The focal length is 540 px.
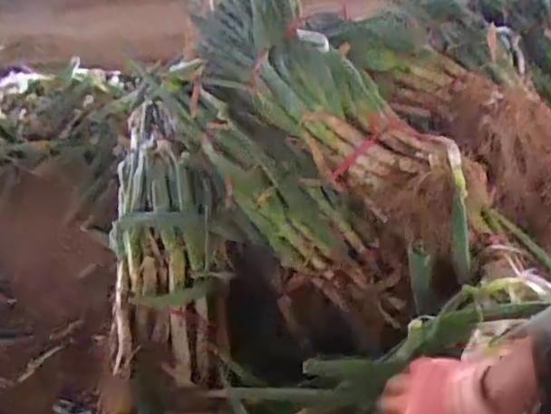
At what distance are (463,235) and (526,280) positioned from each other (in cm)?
12.5

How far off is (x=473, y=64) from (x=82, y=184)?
3.136 ft

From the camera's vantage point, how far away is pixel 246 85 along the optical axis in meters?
1.176

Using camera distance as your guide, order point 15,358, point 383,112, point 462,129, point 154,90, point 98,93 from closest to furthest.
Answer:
point 15,358 < point 383,112 < point 462,129 < point 154,90 < point 98,93

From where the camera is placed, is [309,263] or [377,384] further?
[309,263]

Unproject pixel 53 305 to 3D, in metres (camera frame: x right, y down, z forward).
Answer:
(-0.414, 0.183, 1.011)

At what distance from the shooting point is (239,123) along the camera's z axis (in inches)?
44.57

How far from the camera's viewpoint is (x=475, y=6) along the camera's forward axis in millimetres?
1448

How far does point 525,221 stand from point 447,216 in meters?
0.233

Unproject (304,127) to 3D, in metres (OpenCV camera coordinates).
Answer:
(0.057, -0.158, 1.083)

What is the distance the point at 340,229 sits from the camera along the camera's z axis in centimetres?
98.3

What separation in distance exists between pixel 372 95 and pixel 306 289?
398mm

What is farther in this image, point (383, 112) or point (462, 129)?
point (462, 129)

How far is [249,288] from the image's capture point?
0.977 meters

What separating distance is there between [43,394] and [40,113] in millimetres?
1047

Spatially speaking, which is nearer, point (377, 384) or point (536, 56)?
point (377, 384)

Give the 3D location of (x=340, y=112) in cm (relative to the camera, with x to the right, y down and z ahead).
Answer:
(12.9, -18.8, 107.8)

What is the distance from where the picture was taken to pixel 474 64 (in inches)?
47.65

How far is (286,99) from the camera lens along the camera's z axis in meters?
1.084

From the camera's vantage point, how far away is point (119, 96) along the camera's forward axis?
5.573ft

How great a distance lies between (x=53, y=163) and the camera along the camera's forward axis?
1473mm

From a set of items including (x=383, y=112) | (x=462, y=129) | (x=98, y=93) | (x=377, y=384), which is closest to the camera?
(x=377, y=384)

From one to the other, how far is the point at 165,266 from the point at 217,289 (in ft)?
0.365
